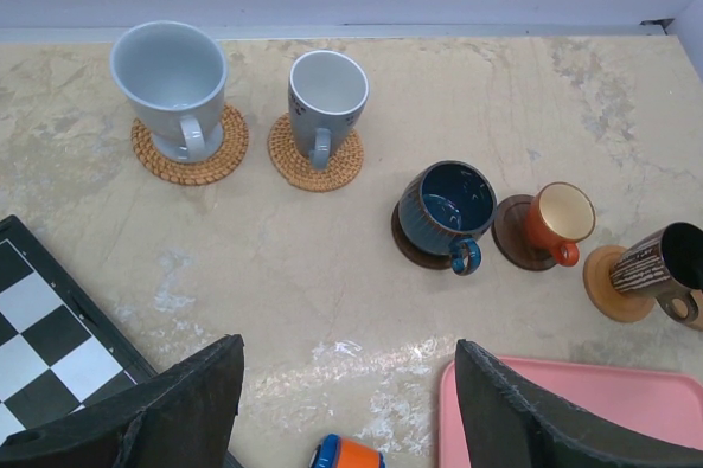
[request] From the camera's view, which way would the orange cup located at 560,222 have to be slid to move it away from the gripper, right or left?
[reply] Right.
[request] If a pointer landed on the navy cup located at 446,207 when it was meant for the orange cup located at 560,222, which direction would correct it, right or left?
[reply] Right.
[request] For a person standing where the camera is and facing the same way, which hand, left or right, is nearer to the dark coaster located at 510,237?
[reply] Right.
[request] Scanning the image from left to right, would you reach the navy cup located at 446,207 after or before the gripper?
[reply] After.
